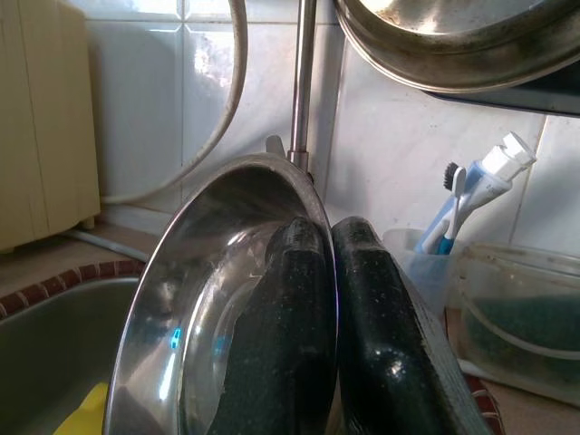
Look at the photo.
I want to know how far pixel (101, 207) is from the camera. Answer in a sentence. -> Pixel (101, 207) is at a depth of 52.0 cm.
When you look at this picture and think about how far things are from the camera, which would you say is nearer, pixel (193, 302) or pixel (383, 265)? Answer in a sentence. -> Of the two, pixel (193, 302) and pixel (383, 265), the one nearest the camera is pixel (383, 265).
How far off is pixel (293, 152) from whoever took this picture? Answer in a sentence. -> The distance from the camera to pixel (293, 152) is 37.2 cm.
At what distance from the camera does pixel (35, 120) appear? Answer in a sentence. -> Looking through the camera, pixel (35, 120) is about 38.8 cm away.
Who's closer to the camera, pixel (407, 55) or pixel (435, 130)? Answer in a sentence. -> Looking at pixel (407, 55) and pixel (435, 130), the camera sits closer to pixel (407, 55).
